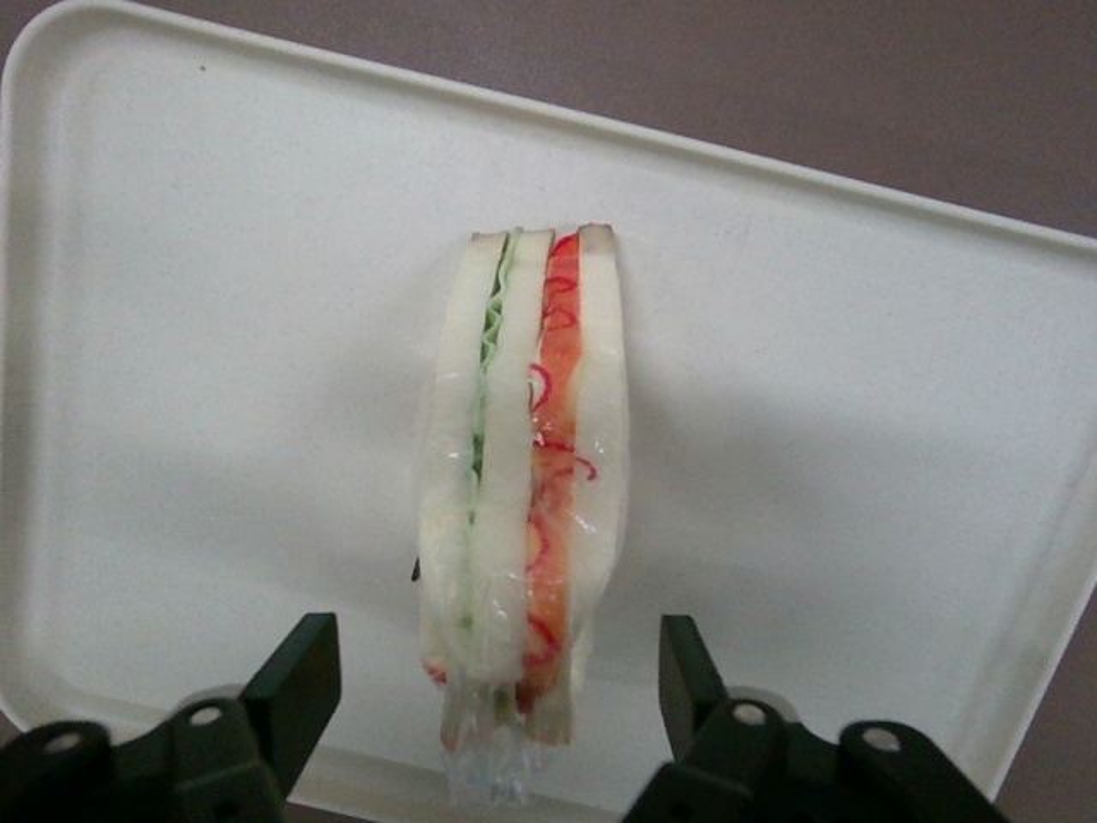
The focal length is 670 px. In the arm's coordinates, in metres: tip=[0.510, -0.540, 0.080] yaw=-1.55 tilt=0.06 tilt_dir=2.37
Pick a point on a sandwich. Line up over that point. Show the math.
Sandwich: pixel (523, 498)
Spot straight below the gripper: (503, 633)
Error right in the picture ≈ 0.006 m
Error up in the picture ≈ 0.035 m
Picture right, in the arm's axes = (cos(yaw), sin(yaw)) = (cos(-1.55), sin(-1.55)) = (0.021, -1.000)
Picture up, in the arm's axes = (-sin(yaw), cos(yaw)) = (1.000, 0.021)
Move = error right · picture right + error up · picture up = 0.006 · (0.021, -1.000) + 0.035 · (1.000, 0.021) = (0.035, -0.005) m
New position = tip + move = (0.510, -0.540) + (0.035, -0.005) = (0.545, -0.545) m
Length of the move = √(0.035² + (-0.005)²) = 0.035 m
Already lined up (within 0.02 m)? 0.035 ≥ 0.02, so no
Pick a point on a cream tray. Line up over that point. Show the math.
Cream tray: pixel (857, 395)
Spot straight below the gripper: (503, 633)
Error right in the picture ≈ 0.113 m
Error up in the picture ≈ 0.046 m
Picture right, in the arm's axes = (cos(yaw), sin(yaw)) = (cos(-1.55), sin(-1.55)) = (0.021, -1.000)
Picture up, in the arm's axes = (-sin(yaw), cos(yaw)) = (1.000, 0.021)
Move = error right · picture right + error up · picture up = 0.113 · (0.021, -1.000) + 0.046 · (1.000, 0.021) = (0.048, -0.112) m
New position = tip + move = (0.510, -0.540) + (0.048, -0.112) = (0.558, -0.652) m
Length of the move = √(0.048² + (-0.112)²) = 0.122 m
Already lined up (within 0.02 m)? 0.122 ≥ 0.02, so no
